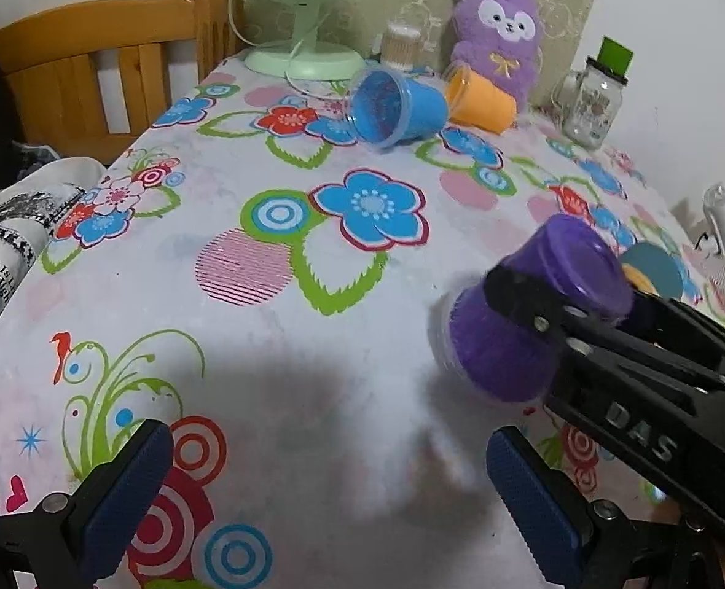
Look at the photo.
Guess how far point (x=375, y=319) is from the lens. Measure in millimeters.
203 millimeters
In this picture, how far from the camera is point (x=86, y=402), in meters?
0.138 meters
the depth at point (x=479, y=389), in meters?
0.181 meters
